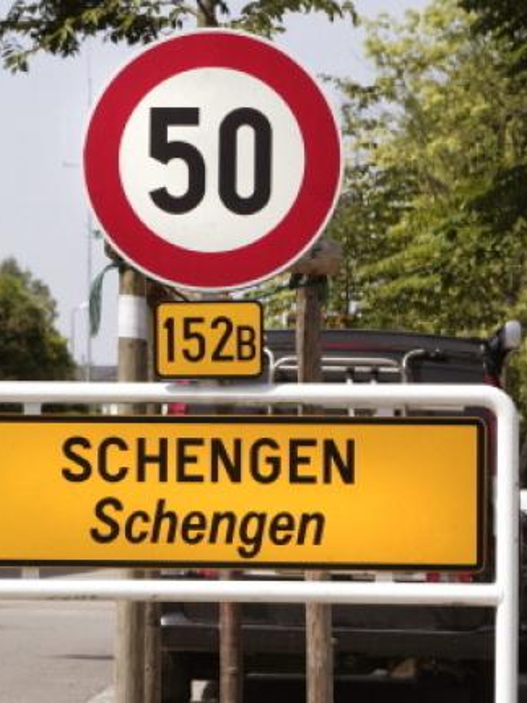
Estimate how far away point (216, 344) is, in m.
6.906
